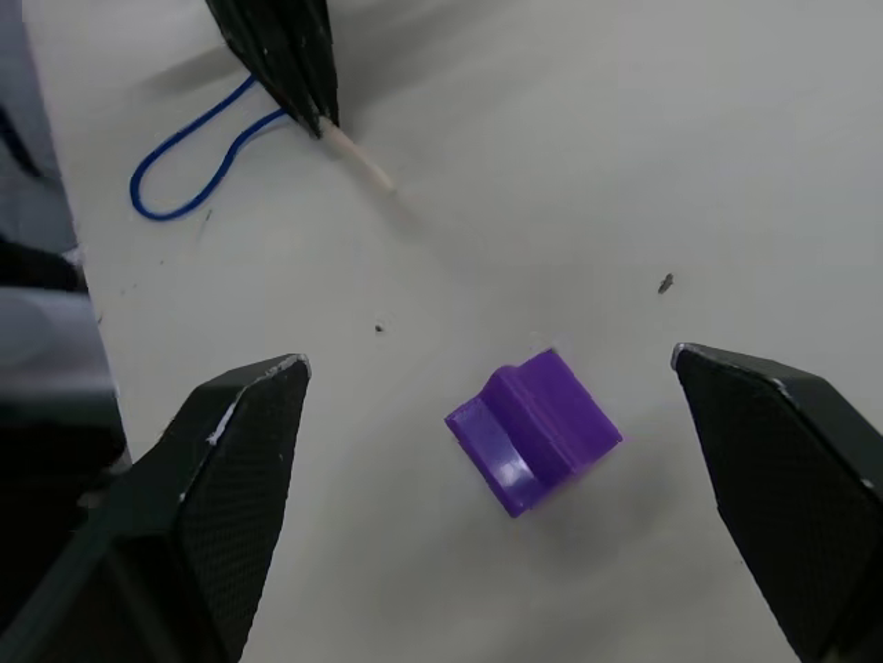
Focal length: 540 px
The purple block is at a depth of 0.120 m.
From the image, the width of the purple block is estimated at 0.031 m.
